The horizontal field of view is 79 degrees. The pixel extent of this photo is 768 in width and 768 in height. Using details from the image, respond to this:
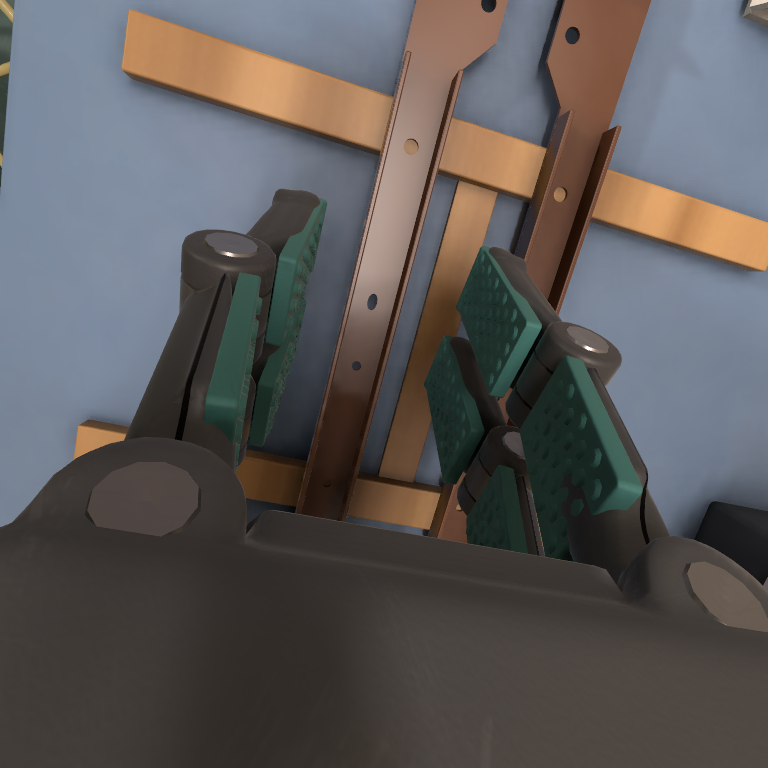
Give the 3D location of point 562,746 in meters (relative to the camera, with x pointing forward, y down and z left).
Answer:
(0.030, 0.023, -0.012)

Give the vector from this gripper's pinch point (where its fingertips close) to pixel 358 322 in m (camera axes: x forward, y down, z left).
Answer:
(0.047, -0.008, 0.009)

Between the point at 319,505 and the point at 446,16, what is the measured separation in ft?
0.595

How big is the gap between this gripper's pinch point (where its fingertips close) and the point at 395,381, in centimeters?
6.6

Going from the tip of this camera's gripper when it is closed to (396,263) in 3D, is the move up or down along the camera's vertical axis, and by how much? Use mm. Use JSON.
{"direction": "up", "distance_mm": 30}

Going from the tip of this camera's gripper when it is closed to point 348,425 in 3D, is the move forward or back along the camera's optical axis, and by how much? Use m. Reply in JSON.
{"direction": "forward", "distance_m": 0.056}

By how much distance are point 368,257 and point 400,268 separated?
12 millimetres

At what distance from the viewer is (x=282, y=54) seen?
0.160m

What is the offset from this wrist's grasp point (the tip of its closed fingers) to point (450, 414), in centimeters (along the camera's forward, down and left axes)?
(0.0, 2.3, -1.9)

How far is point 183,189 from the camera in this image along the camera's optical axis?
166 millimetres

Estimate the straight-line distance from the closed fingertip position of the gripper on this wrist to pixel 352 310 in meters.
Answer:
0.049

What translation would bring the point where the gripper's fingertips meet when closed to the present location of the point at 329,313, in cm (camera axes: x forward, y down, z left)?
(5.4, -1.3, 2.1)

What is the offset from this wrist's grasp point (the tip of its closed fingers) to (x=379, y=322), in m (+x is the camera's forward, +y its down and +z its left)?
(0.048, -0.008, 0.001)

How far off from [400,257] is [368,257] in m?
0.012

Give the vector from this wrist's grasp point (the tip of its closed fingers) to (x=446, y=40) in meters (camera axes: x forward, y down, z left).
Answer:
(0.027, -0.100, -0.021)

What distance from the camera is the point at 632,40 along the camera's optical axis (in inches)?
6.39

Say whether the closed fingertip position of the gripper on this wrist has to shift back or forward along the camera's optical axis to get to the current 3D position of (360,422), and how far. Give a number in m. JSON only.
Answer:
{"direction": "forward", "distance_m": 0.057}

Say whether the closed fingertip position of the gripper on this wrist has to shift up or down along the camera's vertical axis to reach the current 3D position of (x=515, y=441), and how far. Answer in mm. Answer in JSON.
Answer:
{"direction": "down", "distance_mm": 28}

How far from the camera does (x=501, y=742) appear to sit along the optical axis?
0.029m

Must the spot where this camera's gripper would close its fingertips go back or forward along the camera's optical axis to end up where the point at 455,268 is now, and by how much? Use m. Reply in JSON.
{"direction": "forward", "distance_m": 0.053}
